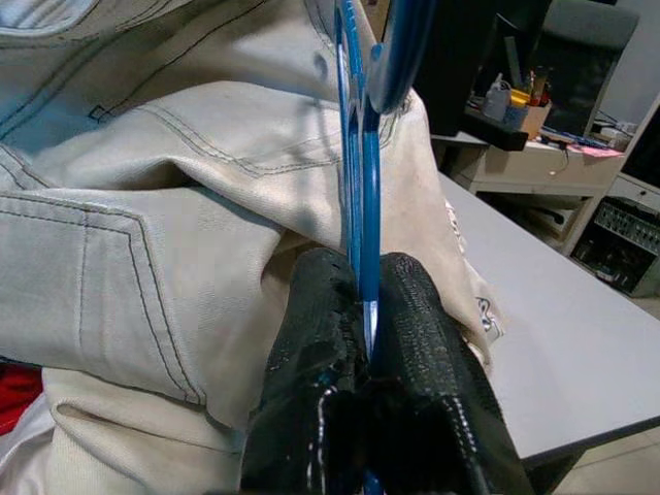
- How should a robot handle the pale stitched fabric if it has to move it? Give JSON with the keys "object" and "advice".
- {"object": "pale stitched fabric", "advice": "Pinch a thick fold or seam firmly, lift slowly, and check that it isn't snagged on anything nearby."}
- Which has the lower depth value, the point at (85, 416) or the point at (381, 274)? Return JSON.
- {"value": "point at (381, 274)"}
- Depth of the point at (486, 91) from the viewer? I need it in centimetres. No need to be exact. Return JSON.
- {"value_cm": 106}
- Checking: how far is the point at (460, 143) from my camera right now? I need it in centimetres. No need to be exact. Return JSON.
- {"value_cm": 98}
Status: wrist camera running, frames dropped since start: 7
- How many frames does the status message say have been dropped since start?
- The status message says 7 frames have been dropped since start.
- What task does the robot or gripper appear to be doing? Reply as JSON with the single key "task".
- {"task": "handling a hanger near some clothing"}
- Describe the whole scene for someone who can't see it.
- A black gripper holds a thin blue item in front of a heap of pale fabric with dark stitching. The fabric lies on a white table, with a bit of red cloth at the left edge. Behind it is an office-like area with a cluttered desk, a chair and other equipment.
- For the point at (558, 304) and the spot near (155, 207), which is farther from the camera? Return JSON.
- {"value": "point at (558, 304)"}
